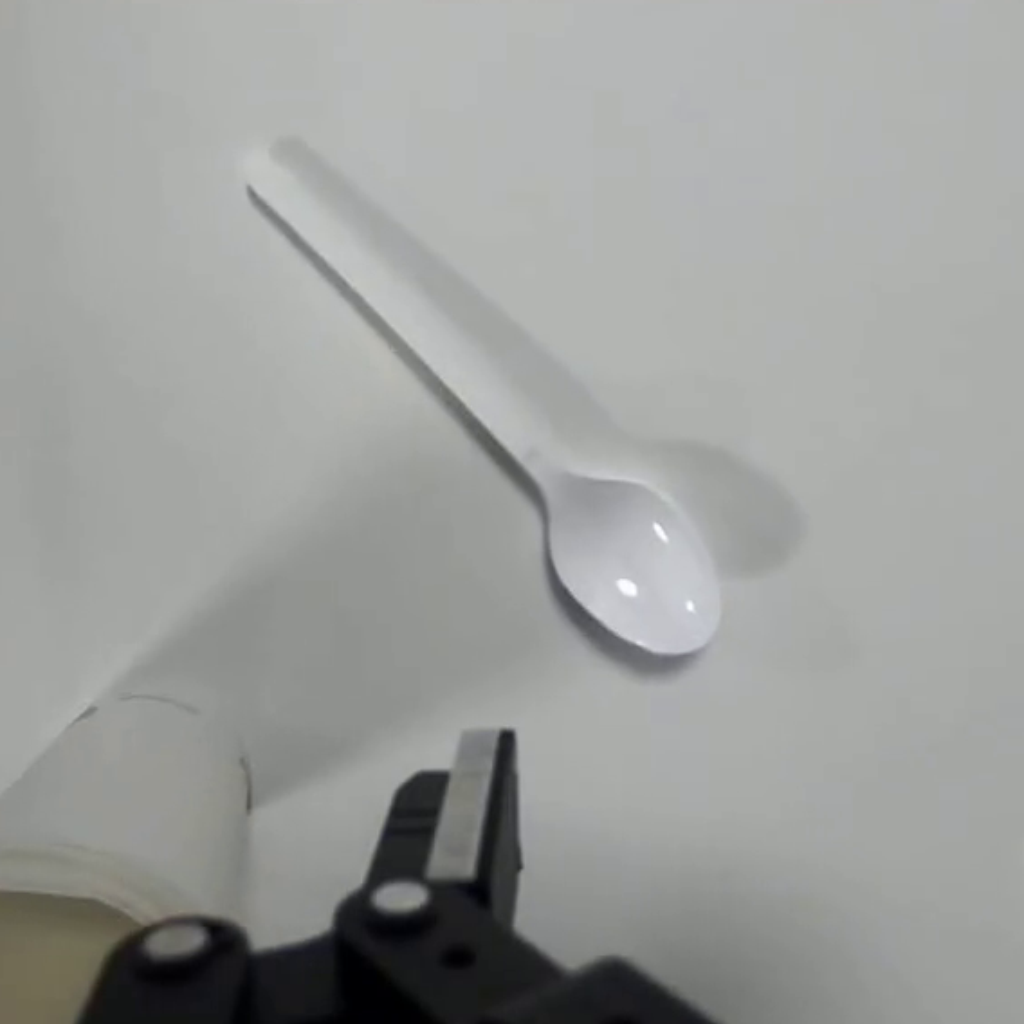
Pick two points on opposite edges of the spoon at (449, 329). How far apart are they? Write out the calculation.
Physical size: about 16.1 cm
Edge pixels: (300, 143), (702, 646)
Size in the image = sqrt((702 - 300)^2 + (646 - 143)^2) = 644 px
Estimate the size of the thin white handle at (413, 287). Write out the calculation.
Physical size: about 9.9 cm
Edge pixels: (271, 145), (558, 432)
Size in the image = sqrt((558 - 271)^2 + (432 - 145)^2) = 406 px
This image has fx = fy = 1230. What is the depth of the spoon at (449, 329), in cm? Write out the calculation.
Distance from the camera = focal length * physical size / size in the image = 1230 * 16.1 / 644 = 30.8 cm
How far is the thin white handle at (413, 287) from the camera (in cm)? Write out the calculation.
Distance from the camera = focal length * physical size / size in the image = 1230 * 9.9 / 406 = 30.0 cm
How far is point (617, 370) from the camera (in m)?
0.32
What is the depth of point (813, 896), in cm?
40.3
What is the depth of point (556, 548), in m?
0.33
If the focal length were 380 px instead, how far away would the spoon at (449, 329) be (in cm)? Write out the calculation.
Distance from the camera = focal length * physical size / size in the image = 380 * 16.1 / 644 = 9.5 cm
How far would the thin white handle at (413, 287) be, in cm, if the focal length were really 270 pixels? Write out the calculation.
Distance from the camera = focal length * physical size / size in the image = 270 * 9.9 / 406 = 6.6 cm
